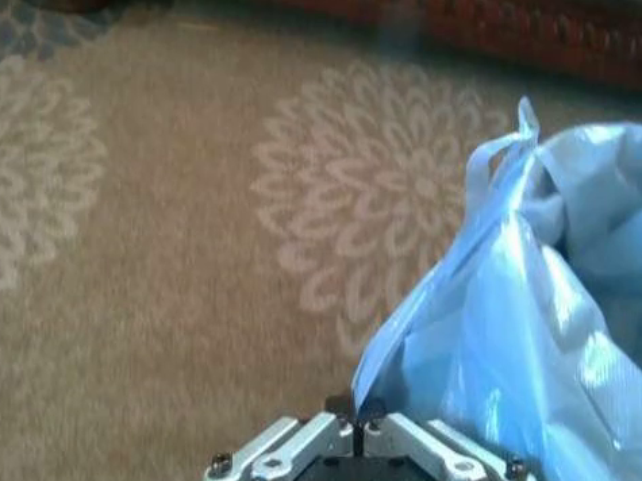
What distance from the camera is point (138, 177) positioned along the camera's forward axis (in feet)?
1.686

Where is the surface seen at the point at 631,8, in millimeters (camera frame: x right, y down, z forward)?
(424, -237, 594)

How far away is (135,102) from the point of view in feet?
1.910

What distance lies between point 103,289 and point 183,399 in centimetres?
12.2

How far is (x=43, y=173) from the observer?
494mm

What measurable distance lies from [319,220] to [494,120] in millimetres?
345

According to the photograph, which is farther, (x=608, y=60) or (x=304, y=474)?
(x=608, y=60)

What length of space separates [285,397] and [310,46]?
46.3 centimetres

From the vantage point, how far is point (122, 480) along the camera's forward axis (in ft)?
1.129

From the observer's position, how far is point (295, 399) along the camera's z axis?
402 mm

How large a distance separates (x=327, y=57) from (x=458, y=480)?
2.127 feet

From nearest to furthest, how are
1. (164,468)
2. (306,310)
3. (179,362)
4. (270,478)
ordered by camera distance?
(270,478) → (164,468) → (179,362) → (306,310)

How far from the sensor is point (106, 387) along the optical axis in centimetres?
38.1

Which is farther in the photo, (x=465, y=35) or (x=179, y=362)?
(x=465, y=35)

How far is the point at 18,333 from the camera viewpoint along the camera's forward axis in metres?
0.394

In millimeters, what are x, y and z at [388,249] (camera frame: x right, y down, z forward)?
(80, 8, 516)

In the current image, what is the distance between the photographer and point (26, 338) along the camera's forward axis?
39.2 centimetres

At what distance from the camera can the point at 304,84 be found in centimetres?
66.1

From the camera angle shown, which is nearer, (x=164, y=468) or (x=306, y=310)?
(x=164, y=468)

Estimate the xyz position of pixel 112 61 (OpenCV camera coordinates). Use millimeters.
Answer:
(-287, -185, 621)

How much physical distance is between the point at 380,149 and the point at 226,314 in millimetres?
288

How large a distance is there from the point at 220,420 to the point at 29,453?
0.482 feet

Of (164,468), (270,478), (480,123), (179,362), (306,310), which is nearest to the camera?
(270,478)
